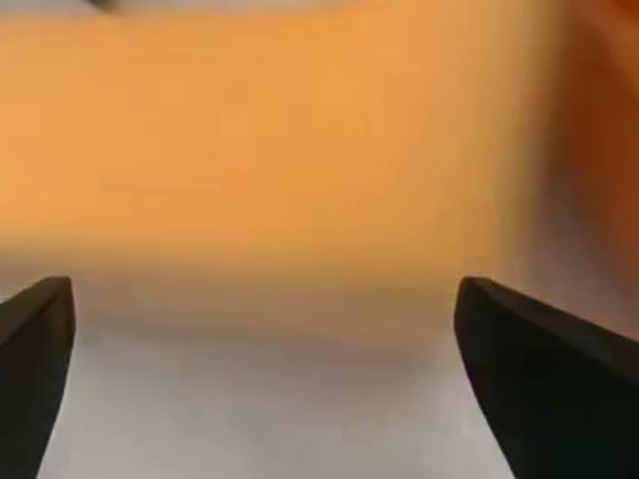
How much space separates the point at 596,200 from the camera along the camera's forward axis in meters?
0.291

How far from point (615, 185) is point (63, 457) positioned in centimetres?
27.2

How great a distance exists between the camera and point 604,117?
0.822 ft

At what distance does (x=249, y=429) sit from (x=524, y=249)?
151 millimetres

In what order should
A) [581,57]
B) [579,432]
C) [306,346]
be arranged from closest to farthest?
[579,432] < [581,57] < [306,346]

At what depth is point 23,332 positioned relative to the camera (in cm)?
7.7

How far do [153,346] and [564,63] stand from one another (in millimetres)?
220

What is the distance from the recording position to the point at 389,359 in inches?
11.33

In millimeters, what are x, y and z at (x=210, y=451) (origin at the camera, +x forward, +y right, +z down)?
(278, -50, 96)

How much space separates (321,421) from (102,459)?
10.4 cm

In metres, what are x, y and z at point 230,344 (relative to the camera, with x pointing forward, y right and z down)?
(0.295, -0.043, 0.050)

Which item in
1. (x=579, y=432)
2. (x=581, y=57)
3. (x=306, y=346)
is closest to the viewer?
(x=579, y=432)

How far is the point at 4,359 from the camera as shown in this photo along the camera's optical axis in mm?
71

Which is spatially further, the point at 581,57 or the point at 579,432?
the point at 581,57

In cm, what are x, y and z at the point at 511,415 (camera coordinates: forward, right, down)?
(10.3, 2.9, 2.7)

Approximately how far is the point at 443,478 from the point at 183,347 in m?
0.127

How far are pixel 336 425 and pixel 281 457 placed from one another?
28 millimetres

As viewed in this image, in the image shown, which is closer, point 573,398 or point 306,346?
point 573,398

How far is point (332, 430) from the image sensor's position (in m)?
0.279

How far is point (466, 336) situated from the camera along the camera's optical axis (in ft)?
0.378

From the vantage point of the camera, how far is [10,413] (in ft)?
0.244

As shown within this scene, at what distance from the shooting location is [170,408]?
0.285 m
